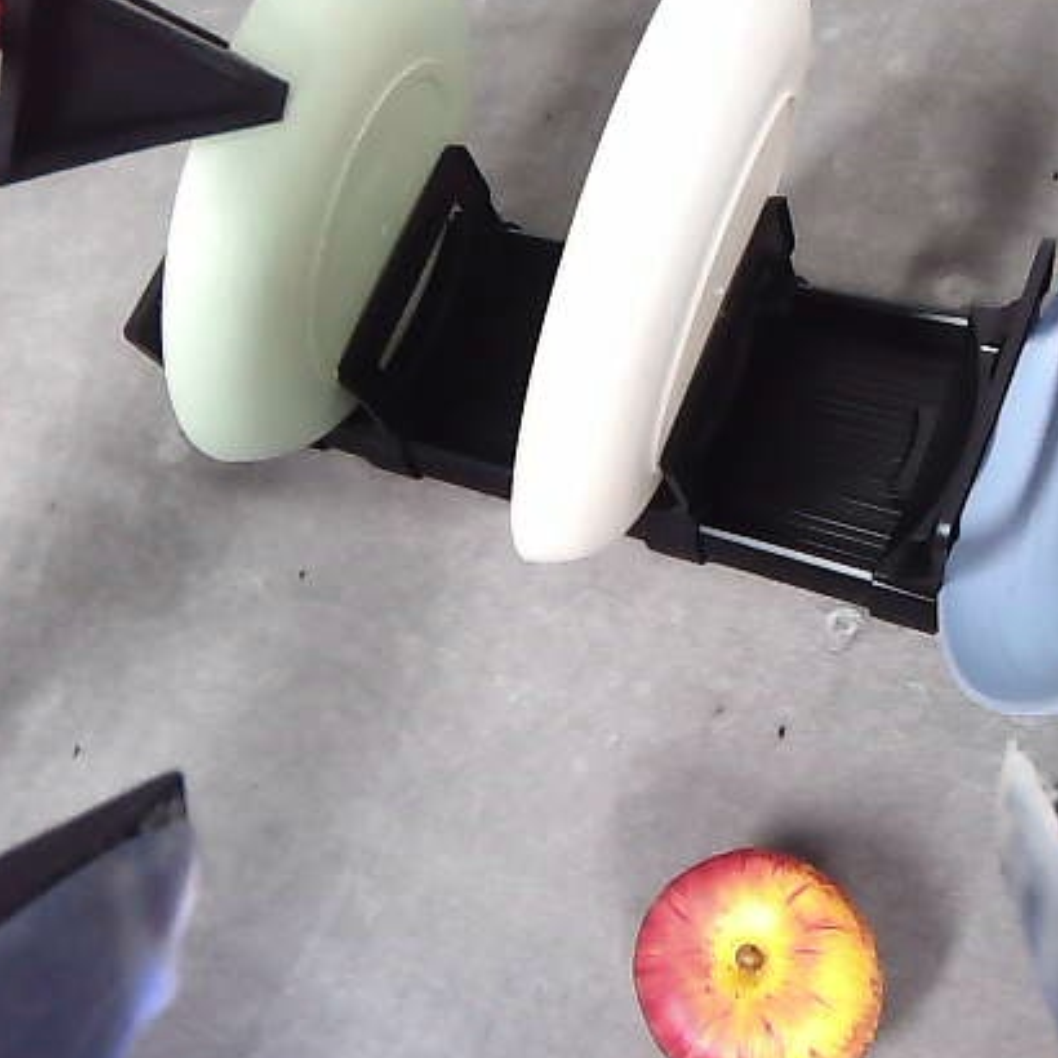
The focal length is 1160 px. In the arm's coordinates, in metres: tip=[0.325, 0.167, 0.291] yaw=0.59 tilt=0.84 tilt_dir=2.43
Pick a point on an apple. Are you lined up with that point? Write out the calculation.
Apple: pixel (757, 966)
Spot straight below the gripper: (816, 987)
Error right in the picture ≈ -0.016 m
Error up in the picture ≈ 0.006 m
Picture right, in the arm's axes = (cos(yaw), sin(yaw)) = (cos(0.59), sin(0.59)) = (0.831, 0.556)
Picture up, in the arm's axes = (-sin(yaw), cos(yaw)) = (-0.556, 0.831)
Move = error right × picture right + error up × picture up = -0.016 × (0.831, 0.556) + 0.006 × (-0.556, 0.831) = (-0.017, -0.004) m
Target = tip + move = (0.325, 0.167) + (-0.017, -0.004) = (0.308, 0.163) m
Length of the move = √((-0.017)² + (-0.004)²) = 0.017 m
Lined up (within 0.02 m)? 0.017 < 0.02, so yes
